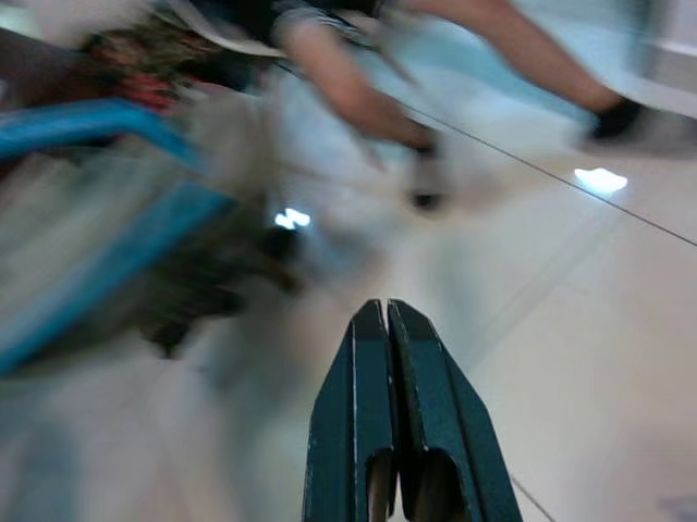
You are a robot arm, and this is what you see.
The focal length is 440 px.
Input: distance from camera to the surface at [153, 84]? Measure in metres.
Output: 0.909 m.
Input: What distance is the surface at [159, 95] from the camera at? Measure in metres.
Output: 0.903 m.
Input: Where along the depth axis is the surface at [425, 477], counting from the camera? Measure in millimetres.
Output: 71 mm.
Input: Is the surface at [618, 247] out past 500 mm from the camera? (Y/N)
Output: Y.
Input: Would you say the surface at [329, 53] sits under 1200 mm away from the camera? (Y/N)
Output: Y.
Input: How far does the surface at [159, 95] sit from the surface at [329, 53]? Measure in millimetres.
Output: 370 mm.
